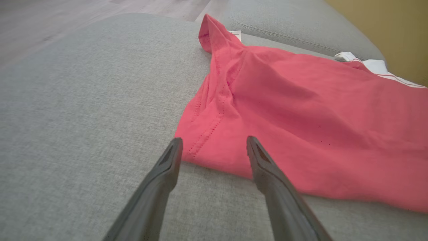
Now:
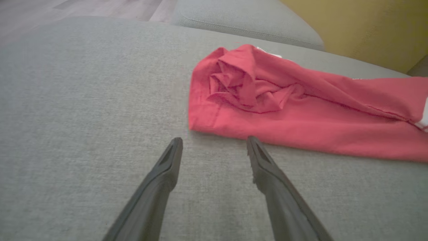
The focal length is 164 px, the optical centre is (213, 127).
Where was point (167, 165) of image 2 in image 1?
on the gripper
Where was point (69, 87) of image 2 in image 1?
[126, 90]
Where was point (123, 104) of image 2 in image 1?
[180, 119]
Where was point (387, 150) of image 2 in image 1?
out of view
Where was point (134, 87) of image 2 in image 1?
[192, 99]
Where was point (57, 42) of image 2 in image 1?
[117, 39]
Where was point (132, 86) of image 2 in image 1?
[190, 97]
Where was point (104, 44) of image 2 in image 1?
[162, 46]
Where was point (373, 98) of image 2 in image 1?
out of view
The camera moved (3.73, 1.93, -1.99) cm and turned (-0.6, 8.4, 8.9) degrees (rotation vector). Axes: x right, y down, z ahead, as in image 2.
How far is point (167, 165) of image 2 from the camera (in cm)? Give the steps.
In image 1: it moves with the camera, so can't triangulate
Estimated depth: about 8.0 cm
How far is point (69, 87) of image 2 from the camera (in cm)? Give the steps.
In image 1: (126, 90)
Lens distortion: too large to triangulate
Estimated depth: about 16.4 cm
